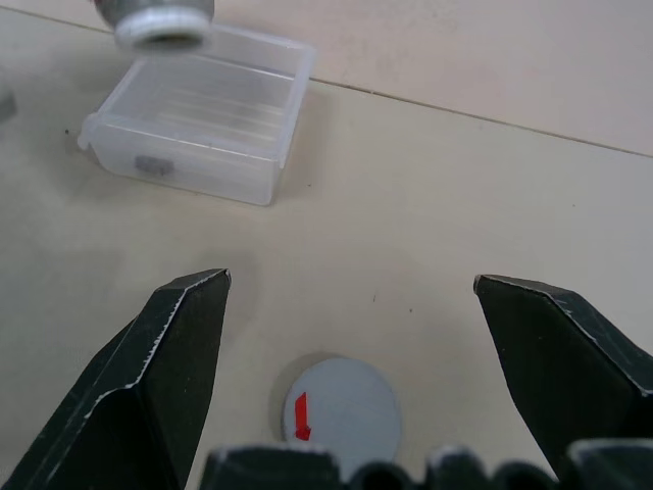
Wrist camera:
Question: Give me the depth of the point at (528, 337).
Answer: About 0.080 metres.

Question: What is the depth value of the point at (300, 436)?
Answer: About 0.165 metres.

Question: Need depth of the point at (210, 370) from the camera.
Answer: About 0.086 metres.

Question: Is distance camera to the point at (153, 161) smaller than 0.1 metres? Yes or no?
Answer: No.

Question: Is the point at (173, 441) nearer to the camera than the point at (511, 374), or the other way round?
Answer: The point at (173, 441).

Question: Is distance camera to the point at (203, 417) smaller than 0.036 metres? Yes or no?
Answer: No.

Question: how far is the point at (528, 337) from the point at (153, 161) in real life
Answer: About 0.214 metres.

